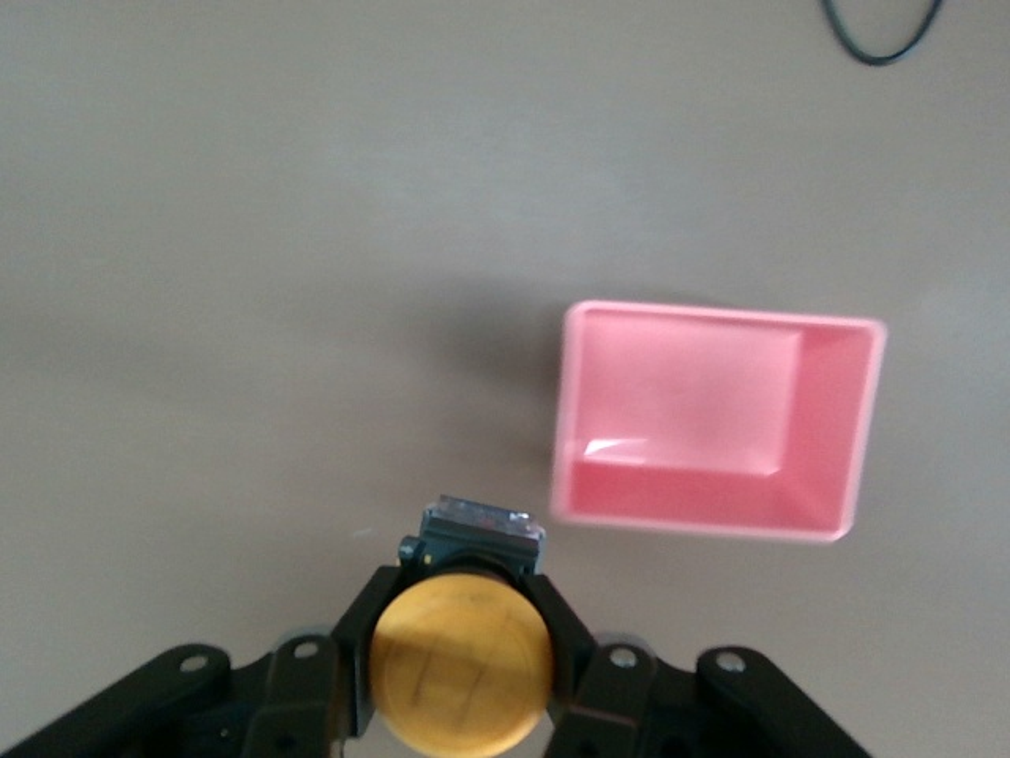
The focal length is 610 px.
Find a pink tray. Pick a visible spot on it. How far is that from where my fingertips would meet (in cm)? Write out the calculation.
Where the fingertips would meet: at (468, 604), depth ~ 16.4 cm
Pink tray: at (712, 417), depth ~ 35.7 cm
Forward = object depth - fingertip depth = 35.7 - 16.4 = 19.3 cm
Right of the fingertips ~ 13.0 cm
Down from the fingertips ~ -3.9 cm
Straight-line distance = sqrt(forward**2 + right**2 + down**2) = sqrt(19.3**2 + 13.0**2 + (-3.9)**2) = 23.6 cm
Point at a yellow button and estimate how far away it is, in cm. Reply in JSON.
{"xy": [460, 665], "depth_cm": 12.3}
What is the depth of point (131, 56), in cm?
33.5
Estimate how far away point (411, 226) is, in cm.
34.6
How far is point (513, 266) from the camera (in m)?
0.348
